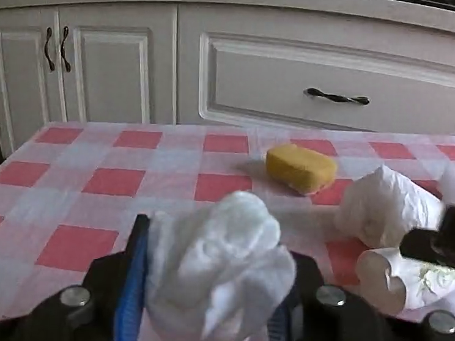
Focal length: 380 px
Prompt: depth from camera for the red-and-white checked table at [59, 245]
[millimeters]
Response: 287 mm.

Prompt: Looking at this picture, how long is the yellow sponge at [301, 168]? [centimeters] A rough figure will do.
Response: 8 cm.

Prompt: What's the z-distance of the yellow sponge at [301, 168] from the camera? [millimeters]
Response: 360 mm.

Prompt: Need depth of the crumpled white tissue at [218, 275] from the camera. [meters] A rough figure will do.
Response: 0.09 m.

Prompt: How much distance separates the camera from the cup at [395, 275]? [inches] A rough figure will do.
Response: 8 in.

